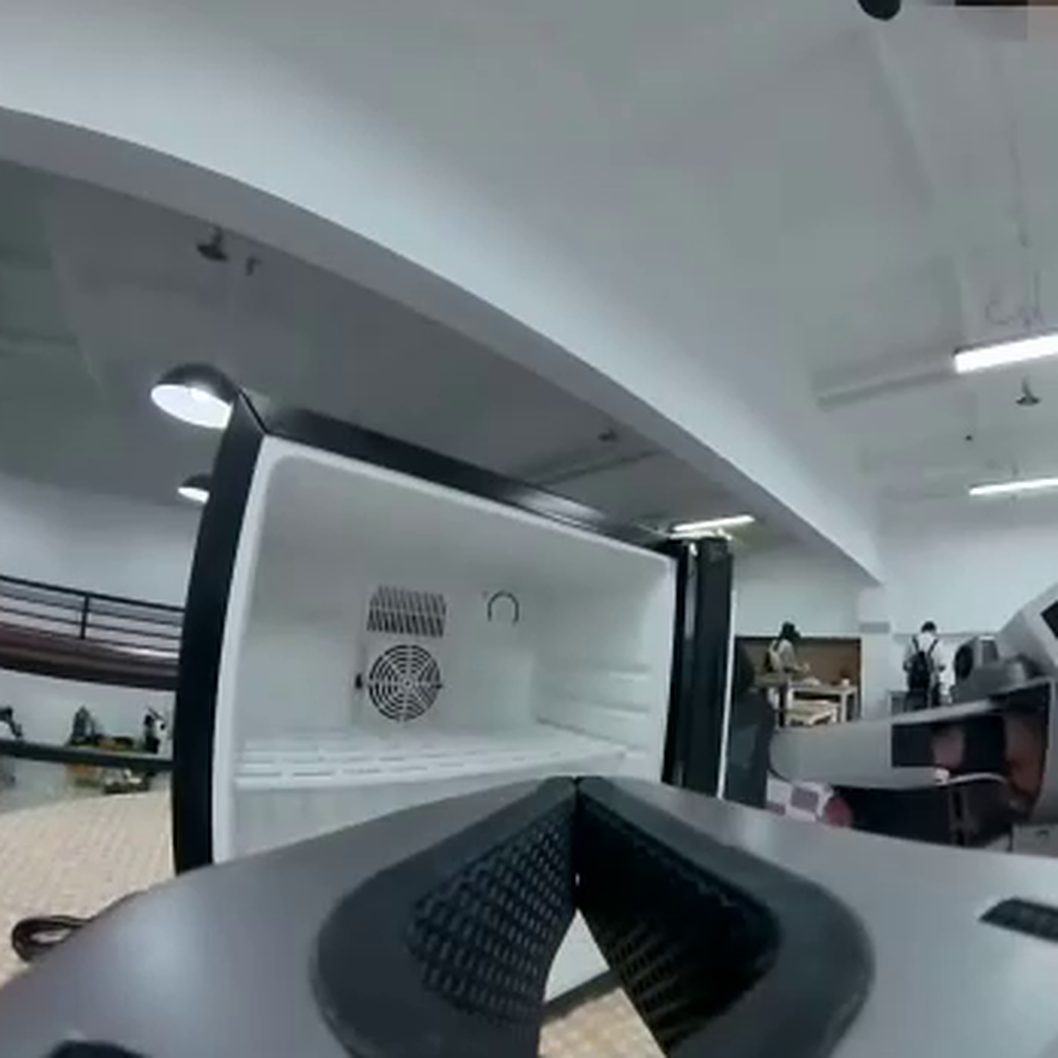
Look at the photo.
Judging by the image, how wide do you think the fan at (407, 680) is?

I'd estimate 3.3 inches.

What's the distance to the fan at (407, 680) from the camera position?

Approximately 18.1 inches.

